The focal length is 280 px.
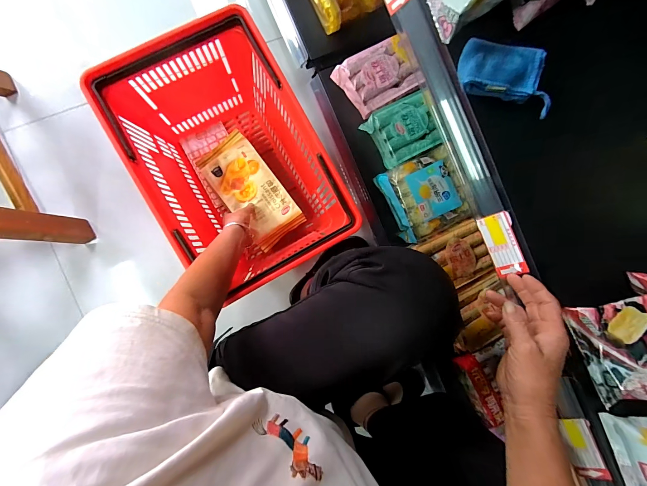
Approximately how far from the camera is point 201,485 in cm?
17.0

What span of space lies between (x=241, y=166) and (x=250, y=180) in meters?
0.042

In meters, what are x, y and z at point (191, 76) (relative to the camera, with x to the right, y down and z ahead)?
(-0.276, -0.349, 0.596)

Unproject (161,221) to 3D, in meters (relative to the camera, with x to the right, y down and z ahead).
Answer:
(-0.286, -0.039, 0.504)

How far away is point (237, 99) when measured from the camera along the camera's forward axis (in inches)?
28.57

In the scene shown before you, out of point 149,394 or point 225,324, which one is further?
point 225,324

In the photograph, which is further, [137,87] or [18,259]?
[18,259]

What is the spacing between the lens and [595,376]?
0.391 metres

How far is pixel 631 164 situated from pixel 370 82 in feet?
1.687

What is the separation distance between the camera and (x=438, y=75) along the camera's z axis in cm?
40.9

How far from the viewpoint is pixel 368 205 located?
29.44 inches

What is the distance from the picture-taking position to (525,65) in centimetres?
37.6

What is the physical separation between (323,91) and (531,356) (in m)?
0.689

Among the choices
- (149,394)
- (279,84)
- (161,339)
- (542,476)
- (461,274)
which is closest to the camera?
(149,394)

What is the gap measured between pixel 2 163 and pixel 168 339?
0.696m

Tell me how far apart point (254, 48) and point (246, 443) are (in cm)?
63.1

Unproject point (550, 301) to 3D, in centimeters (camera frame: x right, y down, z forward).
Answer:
(28.2, 7.3, 35.3)

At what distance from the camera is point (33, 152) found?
0.704m

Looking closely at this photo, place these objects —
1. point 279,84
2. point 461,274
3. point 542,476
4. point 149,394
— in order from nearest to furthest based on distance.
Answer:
point 149,394 < point 542,476 < point 279,84 < point 461,274

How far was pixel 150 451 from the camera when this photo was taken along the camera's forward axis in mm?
160

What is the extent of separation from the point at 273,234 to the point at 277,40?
54.6cm

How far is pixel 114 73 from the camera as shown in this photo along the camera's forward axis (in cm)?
51.5

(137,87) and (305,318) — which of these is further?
(137,87)
